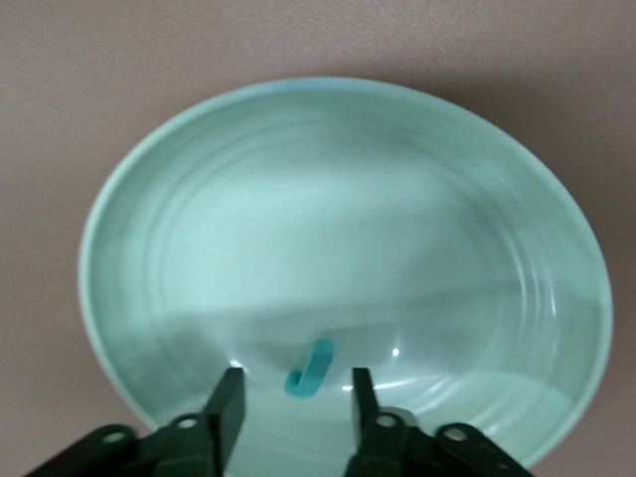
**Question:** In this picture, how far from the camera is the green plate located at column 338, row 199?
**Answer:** About 14.1 centimetres.

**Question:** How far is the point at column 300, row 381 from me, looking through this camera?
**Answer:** The point at column 300, row 381 sits about 17.4 centimetres away.

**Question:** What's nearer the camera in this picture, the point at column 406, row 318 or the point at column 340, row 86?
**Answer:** The closer one is the point at column 340, row 86.

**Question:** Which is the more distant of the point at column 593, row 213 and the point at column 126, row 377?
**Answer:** The point at column 126, row 377 is further away.

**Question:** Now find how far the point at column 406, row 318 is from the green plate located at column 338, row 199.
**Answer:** The distance is about 5.9 centimetres.

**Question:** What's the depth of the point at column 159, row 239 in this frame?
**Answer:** Roughly 15.3 centimetres.

